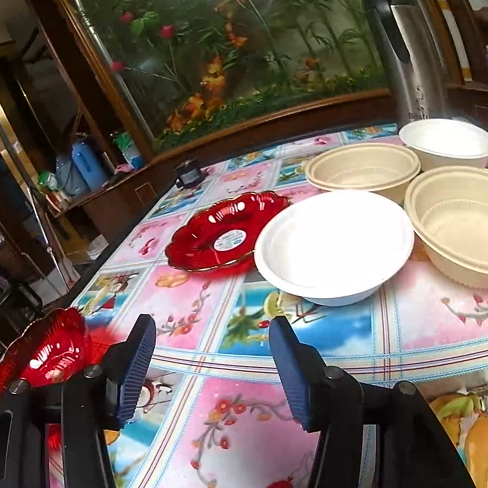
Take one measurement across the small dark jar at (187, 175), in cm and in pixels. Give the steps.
True size ≈ 7.2 cm
Edge pixels: (174, 183), (201, 167)
Size in pixels = √((201 − 174)² + (183 − 167)²) = 31 px
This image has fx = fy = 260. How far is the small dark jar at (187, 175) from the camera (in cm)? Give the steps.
Depth = focal length × true size / size in pixels = 260 × 7.2 / 31 = 60.4 cm
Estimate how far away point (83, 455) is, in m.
0.044
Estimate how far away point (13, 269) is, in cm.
311.6
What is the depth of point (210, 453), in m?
0.135
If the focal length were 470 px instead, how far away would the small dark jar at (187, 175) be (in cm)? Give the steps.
Depth = focal length × true size / size in pixels = 470 × 7.2 / 31 = 109.2 cm
